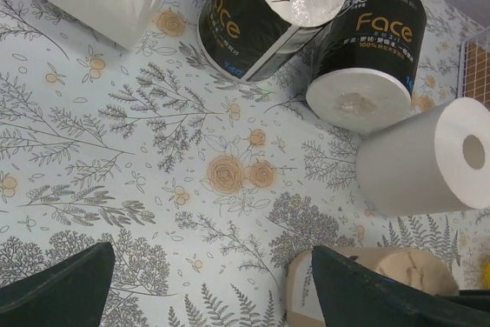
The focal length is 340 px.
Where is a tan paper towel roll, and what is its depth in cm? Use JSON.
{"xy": [413, 267], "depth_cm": 26.2}
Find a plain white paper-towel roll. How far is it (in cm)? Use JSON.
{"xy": [433, 163], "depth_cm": 31.5}
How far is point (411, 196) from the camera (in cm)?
35.6
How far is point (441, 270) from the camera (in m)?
0.27
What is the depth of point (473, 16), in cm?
51.8
